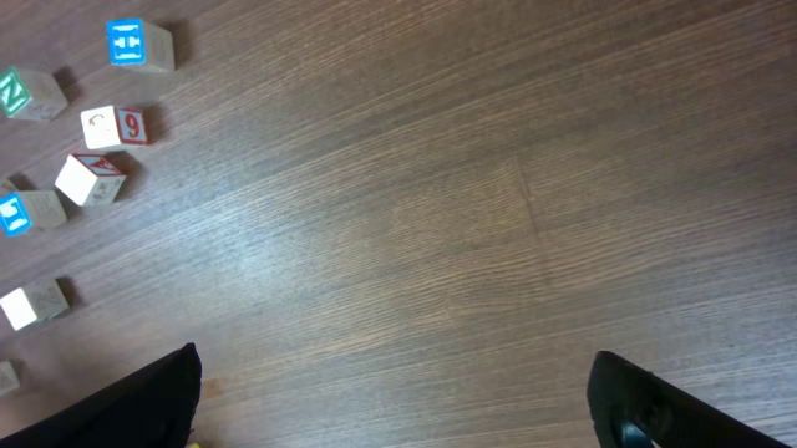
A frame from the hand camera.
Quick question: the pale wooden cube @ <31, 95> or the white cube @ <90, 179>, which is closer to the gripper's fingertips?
The white cube.
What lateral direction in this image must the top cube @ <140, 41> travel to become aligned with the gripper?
Right.
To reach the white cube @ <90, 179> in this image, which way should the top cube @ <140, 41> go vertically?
Down.
